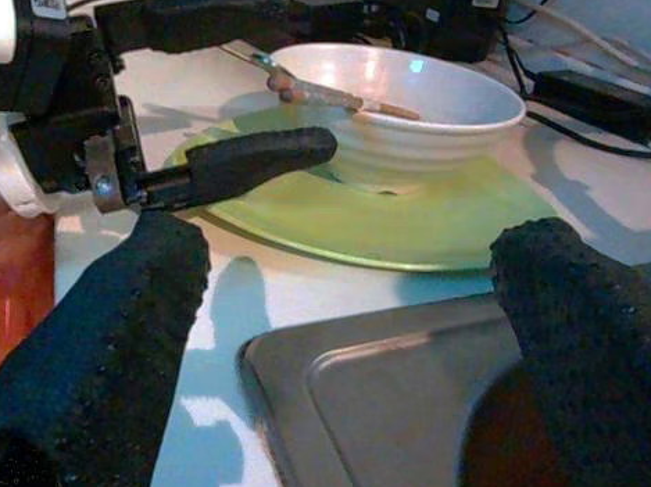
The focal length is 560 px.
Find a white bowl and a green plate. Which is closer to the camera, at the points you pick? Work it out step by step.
White bowl: at (468, 111), depth ≈ 37.8 cm
Green plate: at (440, 228), depth ≈ 31.6 cm
Comparison: 31.6 < 37.8
Closer: green plate
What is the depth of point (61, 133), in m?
0.18
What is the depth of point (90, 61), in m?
0.19
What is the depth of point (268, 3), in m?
0.23
